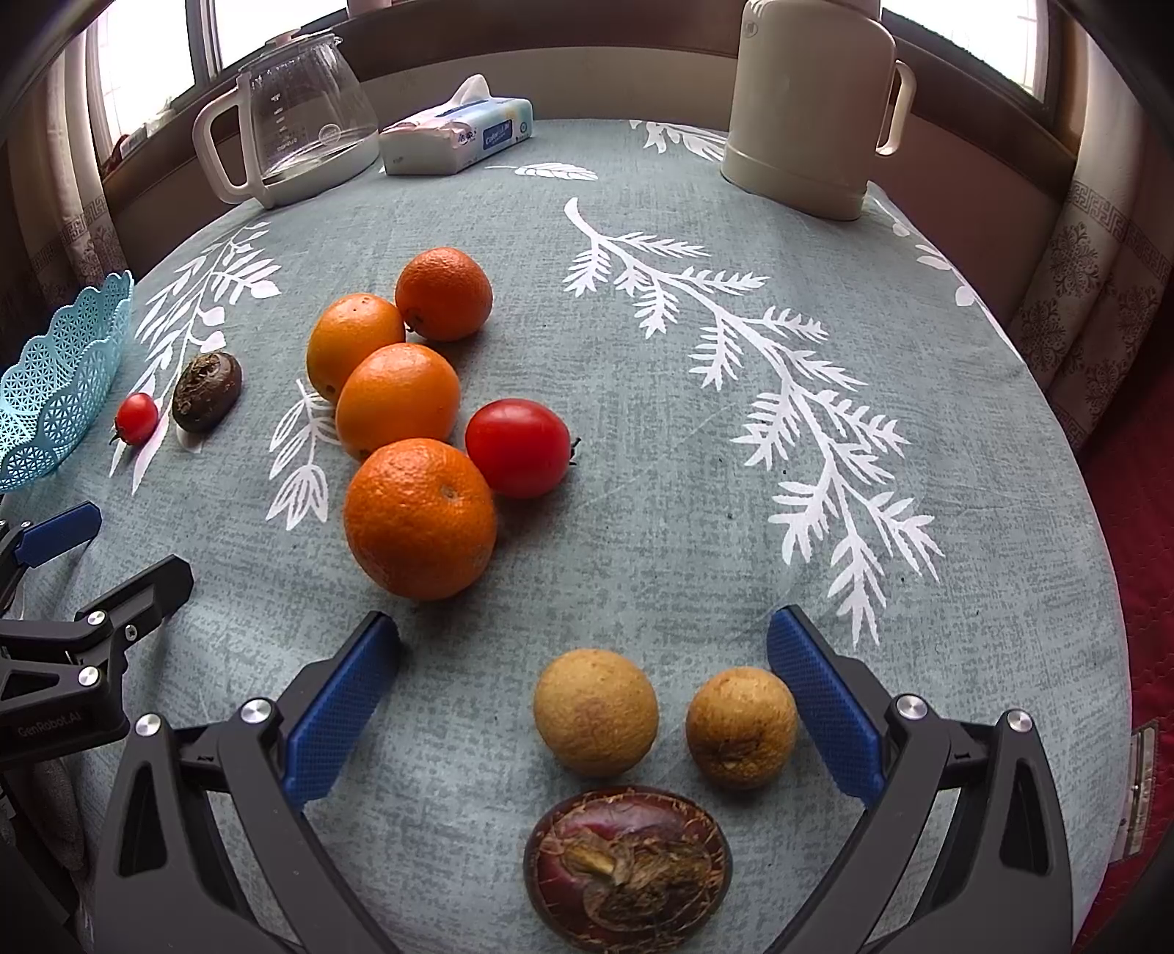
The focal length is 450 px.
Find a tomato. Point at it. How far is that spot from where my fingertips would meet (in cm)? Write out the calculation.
Where the fingertips would meet: pixel (586, 608), depth ≈ 12.9 cm
Tomato: pixel (519, 445), depth ≈ 11.5 cm
Ahead = object depth - fingertip depth = 11.5 - 12.9 = -1.4 cm
Right of the fingertips ≈ -1.7 cm
Down from the fingertips ≈ -4.6 cm
Total distance = sqrt(ahead^2 + right^2 + down^2) = sqrt((-1.4)^2 + (-1.7)^2 + (-4.6)^2) = 5.1 cm
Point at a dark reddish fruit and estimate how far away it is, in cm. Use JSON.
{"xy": [625, 869], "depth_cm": 5.7}
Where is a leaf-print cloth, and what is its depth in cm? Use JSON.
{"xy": [658, 558], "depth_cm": 11.9}
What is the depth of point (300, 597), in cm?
11.2
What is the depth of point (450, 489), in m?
0.099
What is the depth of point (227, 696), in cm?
9.0
